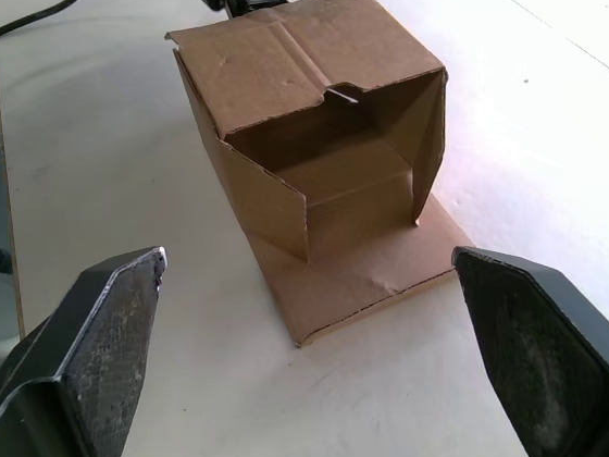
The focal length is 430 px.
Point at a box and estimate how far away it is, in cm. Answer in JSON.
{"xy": [318, 96], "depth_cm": 16.4}
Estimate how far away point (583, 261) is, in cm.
19.8
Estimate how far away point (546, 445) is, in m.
0.070
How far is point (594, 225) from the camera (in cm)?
20.8
